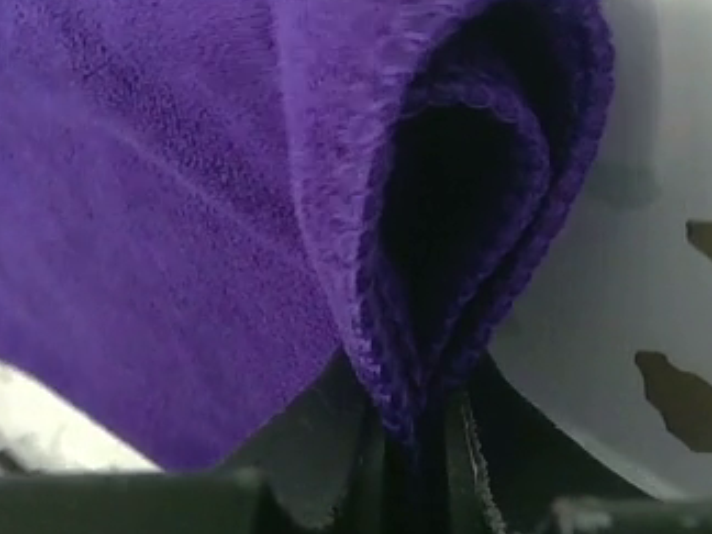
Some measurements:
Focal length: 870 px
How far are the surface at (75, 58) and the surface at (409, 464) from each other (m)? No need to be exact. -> 0.12 m
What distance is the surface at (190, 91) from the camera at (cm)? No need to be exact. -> 15 cm
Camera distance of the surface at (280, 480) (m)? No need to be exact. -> 0.08 m
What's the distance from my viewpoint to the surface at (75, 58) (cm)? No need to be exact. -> 17 cm
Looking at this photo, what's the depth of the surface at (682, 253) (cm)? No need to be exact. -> 11 cm
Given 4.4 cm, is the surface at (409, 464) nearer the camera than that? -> No
